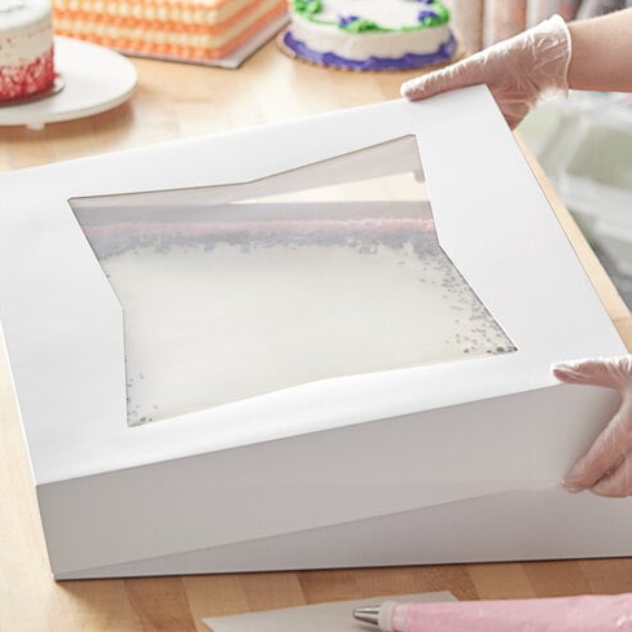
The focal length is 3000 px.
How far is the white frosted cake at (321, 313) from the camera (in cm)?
251.8
